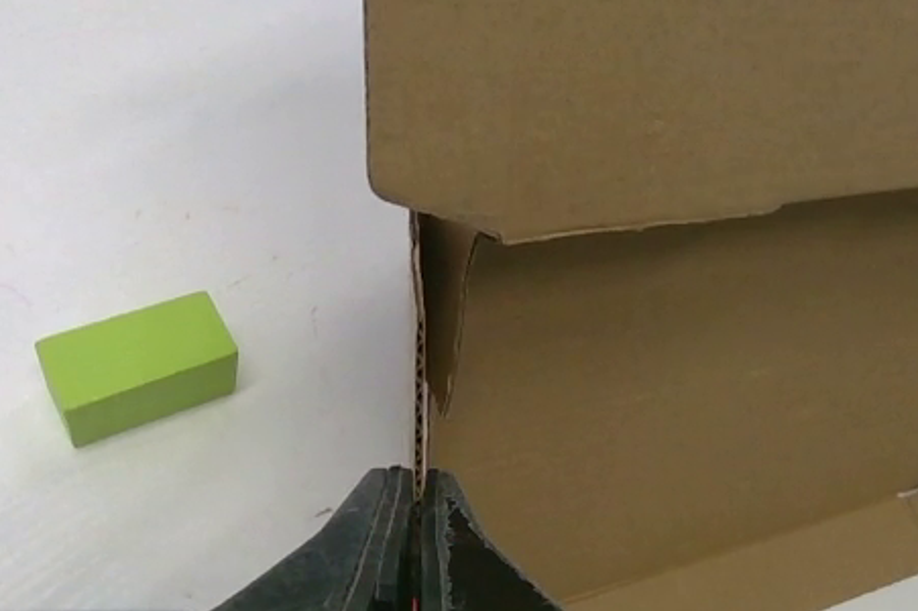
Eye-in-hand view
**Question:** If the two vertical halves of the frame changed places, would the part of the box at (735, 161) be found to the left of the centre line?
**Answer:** yes

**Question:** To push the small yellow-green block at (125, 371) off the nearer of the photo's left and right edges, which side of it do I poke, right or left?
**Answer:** right

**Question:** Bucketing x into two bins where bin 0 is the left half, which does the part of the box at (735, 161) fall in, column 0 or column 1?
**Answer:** column 1

